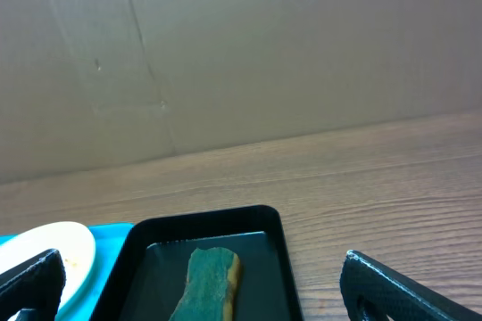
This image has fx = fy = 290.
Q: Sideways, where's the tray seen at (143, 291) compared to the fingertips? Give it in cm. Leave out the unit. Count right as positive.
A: -6.6
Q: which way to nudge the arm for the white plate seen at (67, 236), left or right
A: left
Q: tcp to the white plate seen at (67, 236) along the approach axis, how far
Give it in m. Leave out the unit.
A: 0.255
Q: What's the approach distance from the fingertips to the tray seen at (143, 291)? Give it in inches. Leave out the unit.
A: 6.3
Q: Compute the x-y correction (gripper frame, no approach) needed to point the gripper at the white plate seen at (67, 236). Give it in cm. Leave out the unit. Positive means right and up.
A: [-19.3, -20.0]
